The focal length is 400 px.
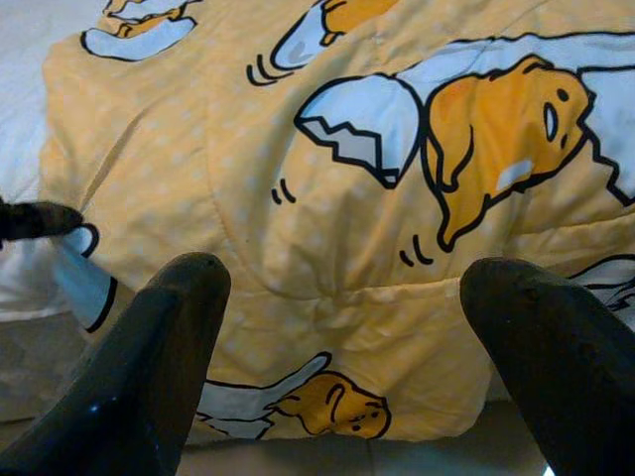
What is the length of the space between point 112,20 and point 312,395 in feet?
1.835

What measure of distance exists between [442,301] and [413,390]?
0.373 feet

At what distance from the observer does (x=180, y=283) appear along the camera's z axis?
79 millimetres

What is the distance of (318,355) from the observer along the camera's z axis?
0.404 meters

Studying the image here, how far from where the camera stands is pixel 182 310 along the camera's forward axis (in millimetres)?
72

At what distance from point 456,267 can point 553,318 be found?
259 millimetres

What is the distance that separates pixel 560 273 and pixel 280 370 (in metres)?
0.271

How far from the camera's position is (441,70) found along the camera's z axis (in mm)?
345

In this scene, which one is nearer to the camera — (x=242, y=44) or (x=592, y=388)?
(x=592, y=388)

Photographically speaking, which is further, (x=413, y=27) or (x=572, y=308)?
(x=413, y=27)

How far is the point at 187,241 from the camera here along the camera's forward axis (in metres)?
0.323

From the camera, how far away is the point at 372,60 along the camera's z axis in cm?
36.4

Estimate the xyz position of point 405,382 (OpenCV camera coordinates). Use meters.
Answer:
(0.086, 0.143, 0.389)

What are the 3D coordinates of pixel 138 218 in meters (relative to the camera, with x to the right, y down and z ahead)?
(-0.148, -0.013, 0.332)

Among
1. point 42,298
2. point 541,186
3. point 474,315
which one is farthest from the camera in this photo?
point 42,298

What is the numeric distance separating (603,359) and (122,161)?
1.204 feet

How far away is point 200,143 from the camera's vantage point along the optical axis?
0.335 metres

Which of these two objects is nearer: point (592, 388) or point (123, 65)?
point (592, 388)

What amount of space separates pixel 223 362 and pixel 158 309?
32.3 cm

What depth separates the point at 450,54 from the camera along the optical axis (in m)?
0.353

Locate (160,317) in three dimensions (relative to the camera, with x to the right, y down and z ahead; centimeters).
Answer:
(-2.6, 1.4, 6.7)

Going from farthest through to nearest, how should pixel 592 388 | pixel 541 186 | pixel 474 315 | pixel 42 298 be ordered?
pixel 42 298 > pixel 541 186 > pixel 474 315 > pixel 592 388

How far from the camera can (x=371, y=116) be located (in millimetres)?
332
